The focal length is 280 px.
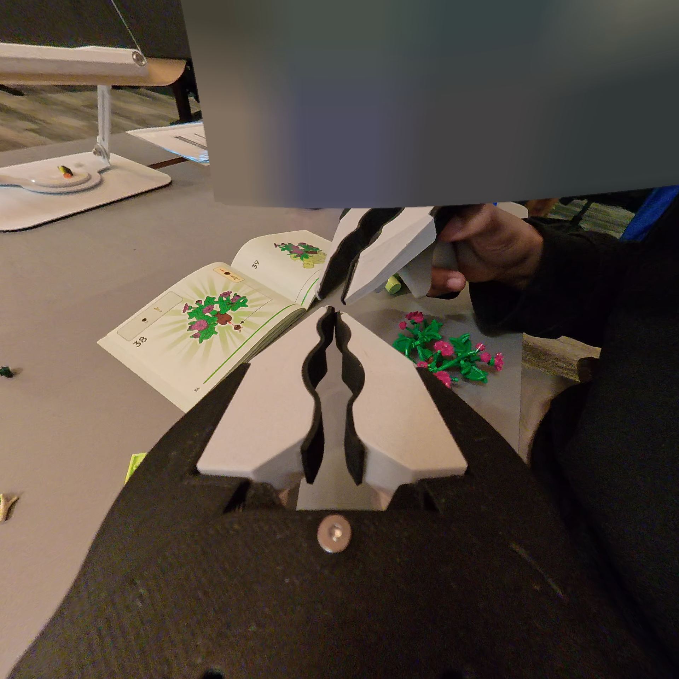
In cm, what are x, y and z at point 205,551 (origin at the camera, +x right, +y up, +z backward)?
(-2.2, -3.6, -4.8)

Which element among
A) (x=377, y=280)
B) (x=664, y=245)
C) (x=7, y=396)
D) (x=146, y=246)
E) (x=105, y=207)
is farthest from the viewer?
(x=105, y=207)

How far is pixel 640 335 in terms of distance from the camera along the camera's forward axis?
0.204 m

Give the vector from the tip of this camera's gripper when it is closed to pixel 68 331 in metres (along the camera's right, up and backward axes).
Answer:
(-0.216, -0.008, -0.075)

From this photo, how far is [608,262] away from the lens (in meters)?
0.260

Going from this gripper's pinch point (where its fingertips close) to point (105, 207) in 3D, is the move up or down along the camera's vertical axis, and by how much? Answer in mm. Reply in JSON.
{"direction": "up", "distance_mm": 153}

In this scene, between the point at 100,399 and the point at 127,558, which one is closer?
the point at 127,558

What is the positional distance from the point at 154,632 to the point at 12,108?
4.149 metres

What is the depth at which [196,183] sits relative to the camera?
443mm

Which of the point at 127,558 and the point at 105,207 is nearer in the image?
the point at 127,558

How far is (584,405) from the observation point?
0.802 ft

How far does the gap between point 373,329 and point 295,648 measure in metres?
0.249

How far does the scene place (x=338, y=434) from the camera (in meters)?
0.202

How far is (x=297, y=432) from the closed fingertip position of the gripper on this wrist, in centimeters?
8.9

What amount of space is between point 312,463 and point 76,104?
4.352m

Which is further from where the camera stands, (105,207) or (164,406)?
(105,207)

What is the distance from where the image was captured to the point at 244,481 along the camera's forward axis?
0.063 metres

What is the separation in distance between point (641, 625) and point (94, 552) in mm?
274

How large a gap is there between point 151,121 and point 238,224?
133.58 inches

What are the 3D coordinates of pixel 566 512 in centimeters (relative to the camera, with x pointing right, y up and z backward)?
(16.9, -12.9, -21.2)

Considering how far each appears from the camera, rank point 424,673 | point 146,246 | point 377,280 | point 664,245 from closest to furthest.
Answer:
point 424,673 → point 377,280 → point 664,245 → point 146,246

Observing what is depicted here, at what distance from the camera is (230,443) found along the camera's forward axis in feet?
0.230

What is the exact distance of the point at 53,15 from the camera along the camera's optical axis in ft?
0.866

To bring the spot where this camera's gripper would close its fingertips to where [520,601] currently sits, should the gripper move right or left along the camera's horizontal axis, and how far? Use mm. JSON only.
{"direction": "right", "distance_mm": 27}

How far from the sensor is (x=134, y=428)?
0.185m

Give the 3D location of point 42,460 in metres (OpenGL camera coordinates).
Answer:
(-0.173, -0.070, -0.166)

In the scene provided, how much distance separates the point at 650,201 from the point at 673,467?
80.09 inches
